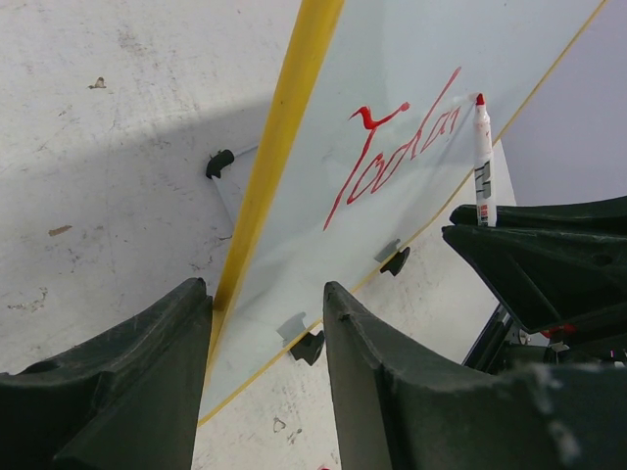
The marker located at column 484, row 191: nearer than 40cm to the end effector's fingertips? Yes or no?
yes
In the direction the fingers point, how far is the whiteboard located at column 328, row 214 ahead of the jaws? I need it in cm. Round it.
The whiteboard located at column 328, row 214 is 3cm ahead.
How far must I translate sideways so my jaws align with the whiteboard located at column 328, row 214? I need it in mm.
23mm to the right to line up with the whiteboard located at column 328, row 214.
